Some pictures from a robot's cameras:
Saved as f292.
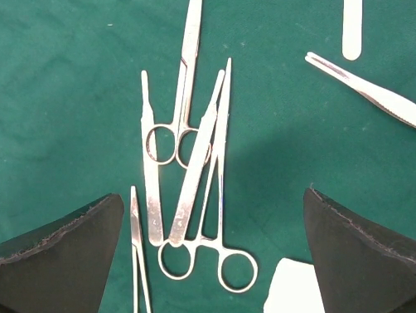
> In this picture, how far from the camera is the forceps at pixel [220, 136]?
22 cm.
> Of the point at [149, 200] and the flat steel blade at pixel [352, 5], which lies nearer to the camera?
The flat steel blade at pixel [352, 5].
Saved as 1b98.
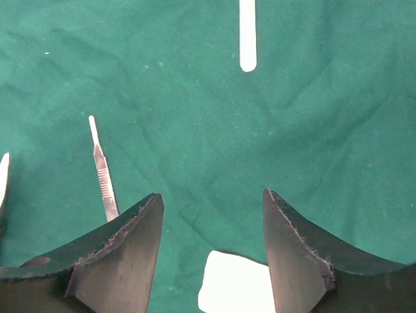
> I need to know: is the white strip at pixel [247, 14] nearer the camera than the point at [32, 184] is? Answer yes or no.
Yes.
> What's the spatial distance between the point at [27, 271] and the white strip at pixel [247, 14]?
21 cm.
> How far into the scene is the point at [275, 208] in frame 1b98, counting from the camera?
12 cm.
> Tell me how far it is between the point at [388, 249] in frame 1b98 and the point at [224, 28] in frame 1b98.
19 cm.
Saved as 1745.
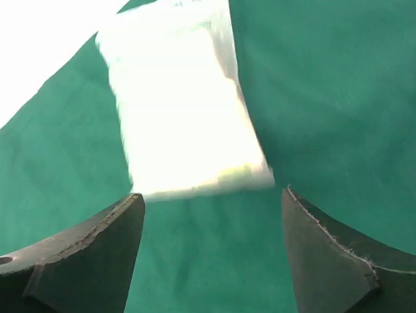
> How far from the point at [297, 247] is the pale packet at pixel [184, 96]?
12 cm.
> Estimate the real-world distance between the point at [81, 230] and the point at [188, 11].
15 cm.
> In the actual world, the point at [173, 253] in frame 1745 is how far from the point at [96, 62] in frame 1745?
15 cm.
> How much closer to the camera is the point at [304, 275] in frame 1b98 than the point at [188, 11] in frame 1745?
13 cm.
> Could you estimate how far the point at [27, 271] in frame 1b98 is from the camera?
6 cm.
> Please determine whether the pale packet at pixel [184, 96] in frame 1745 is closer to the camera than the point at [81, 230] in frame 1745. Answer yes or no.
No.
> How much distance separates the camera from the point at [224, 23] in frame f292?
22 cm.
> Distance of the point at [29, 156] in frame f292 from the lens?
26 cm.
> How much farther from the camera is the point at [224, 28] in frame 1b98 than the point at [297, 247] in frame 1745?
11 cm.
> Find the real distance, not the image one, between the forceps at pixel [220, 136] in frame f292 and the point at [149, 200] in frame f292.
7 cm.
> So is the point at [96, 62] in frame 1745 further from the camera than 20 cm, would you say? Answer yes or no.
Yes.
